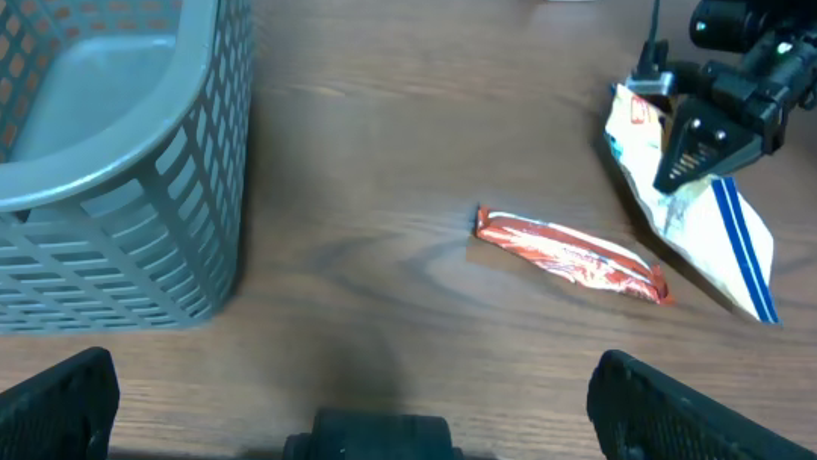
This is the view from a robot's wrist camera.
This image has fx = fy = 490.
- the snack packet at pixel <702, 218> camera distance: 41cm
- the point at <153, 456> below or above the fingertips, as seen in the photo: below
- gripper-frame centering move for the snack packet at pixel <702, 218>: 30cm to the right / 12cm down
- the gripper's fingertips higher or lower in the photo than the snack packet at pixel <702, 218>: lower
